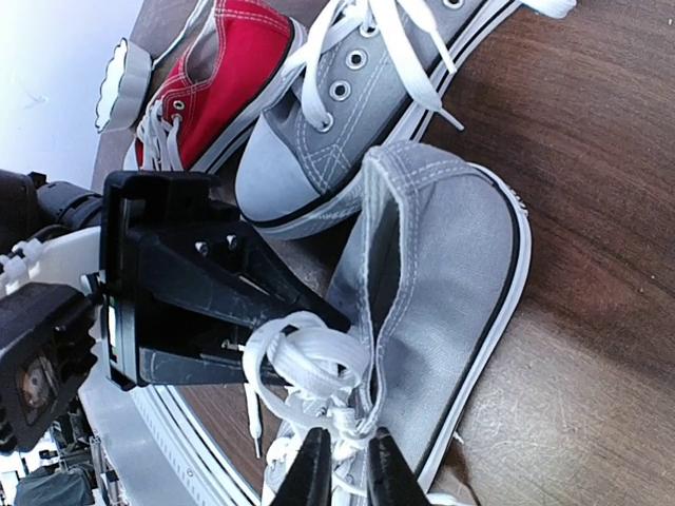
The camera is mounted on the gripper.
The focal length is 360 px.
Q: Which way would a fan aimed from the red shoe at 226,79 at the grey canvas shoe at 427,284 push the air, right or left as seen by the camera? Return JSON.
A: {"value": "right"}
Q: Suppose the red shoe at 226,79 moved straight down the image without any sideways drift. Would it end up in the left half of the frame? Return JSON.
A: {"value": "yes"}
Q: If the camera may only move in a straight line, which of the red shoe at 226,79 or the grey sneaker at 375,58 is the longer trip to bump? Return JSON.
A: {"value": "the red shoe"}
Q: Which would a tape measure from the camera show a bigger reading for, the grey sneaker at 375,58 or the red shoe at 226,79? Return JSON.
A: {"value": "the red shoe"}
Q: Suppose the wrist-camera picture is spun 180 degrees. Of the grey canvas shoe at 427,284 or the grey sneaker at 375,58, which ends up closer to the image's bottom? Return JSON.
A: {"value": "the grey sneaker"}
